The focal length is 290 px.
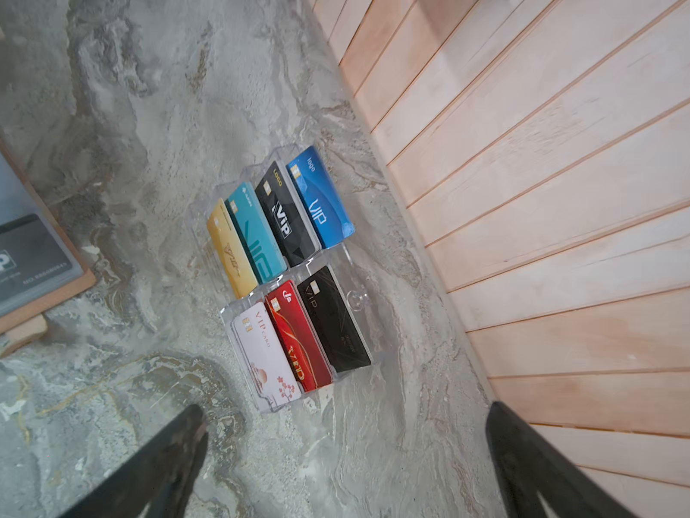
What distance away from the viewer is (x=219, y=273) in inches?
11.89

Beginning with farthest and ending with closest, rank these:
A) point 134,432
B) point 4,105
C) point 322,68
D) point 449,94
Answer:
point 322,68, point 449,94, point 4,105, point 134,432

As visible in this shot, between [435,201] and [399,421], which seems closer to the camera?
[399,421]

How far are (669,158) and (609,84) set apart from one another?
83 mm

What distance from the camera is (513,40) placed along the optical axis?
322mm

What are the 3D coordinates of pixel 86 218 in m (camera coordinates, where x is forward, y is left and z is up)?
(0.264, 0.236, 0.035)

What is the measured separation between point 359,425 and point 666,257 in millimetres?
340

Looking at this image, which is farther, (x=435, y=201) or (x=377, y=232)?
(x=435, y=201)

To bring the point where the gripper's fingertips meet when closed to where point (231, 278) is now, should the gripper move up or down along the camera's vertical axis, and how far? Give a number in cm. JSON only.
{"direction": "up", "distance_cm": 3.1}

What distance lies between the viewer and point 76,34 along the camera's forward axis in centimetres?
31.0

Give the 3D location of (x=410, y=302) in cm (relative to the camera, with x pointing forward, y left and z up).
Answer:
(40.4, -9.0, -5.7)

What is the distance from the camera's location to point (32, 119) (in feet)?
0.877

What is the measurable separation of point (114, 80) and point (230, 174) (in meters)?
0.149

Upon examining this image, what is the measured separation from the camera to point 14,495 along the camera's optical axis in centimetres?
19.8

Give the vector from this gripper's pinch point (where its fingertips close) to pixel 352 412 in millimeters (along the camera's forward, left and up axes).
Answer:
(225, -9, -108)

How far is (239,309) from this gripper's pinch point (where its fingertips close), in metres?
0.221

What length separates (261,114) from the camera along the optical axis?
0.390 metres

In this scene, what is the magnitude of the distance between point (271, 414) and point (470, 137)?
0.393m

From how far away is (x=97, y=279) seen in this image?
0.835 ft

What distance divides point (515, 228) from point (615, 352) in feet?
0.542

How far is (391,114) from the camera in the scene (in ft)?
1.547

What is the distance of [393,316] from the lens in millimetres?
384

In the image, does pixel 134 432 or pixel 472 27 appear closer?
pixel 134 432

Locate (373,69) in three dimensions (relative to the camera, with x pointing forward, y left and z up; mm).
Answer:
(474, -47, 294)

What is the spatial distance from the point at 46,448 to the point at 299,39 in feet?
1.811

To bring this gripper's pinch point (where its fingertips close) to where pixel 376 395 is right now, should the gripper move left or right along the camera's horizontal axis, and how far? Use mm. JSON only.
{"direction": "right", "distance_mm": 37}

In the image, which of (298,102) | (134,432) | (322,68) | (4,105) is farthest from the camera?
(322,68)
